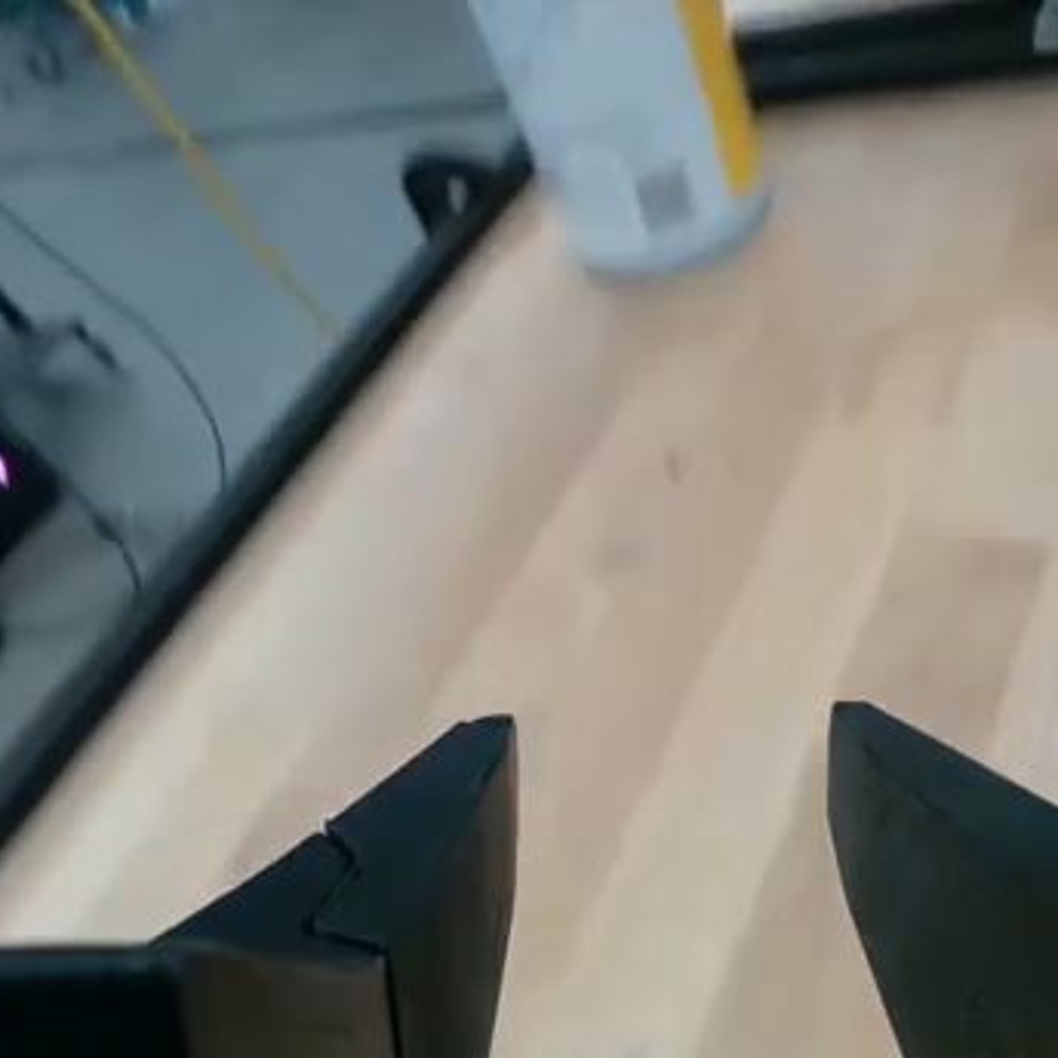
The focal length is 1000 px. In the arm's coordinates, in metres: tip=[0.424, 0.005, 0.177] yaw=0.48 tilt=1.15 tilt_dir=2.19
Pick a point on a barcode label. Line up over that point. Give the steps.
Barcode label: at (665, 198)
Going straight down, the gripper lands: below the image
Gap right in the image ≈ -0.005 m
Gap up in the image ≈ 0.379 m
Image right, in the arm's axes = (cos(yaw), sin(yaw)) = (cos(0.48), sin(0.48)) = (0.887, 0.462)
Image up, in the arm's axes = (-sin(yaw), cos(yaw)) = (-0.462, 0.887)
Move = gap right × image right + gap up × image up = -0.005 × (0.887, 0.462) + 0.379 × (-0.462, 0.887) = (-0.180, 0.334) m
New position = tip + move = (0.424, 0.005) + (-0.180, 0.334) = (0.244, 0.339) m
Distance to move = √((-0.180)² + 0.334²) = 0.379 m
Lined up already (within 0.02 m)? 0.379 ≥ 0.02, so no
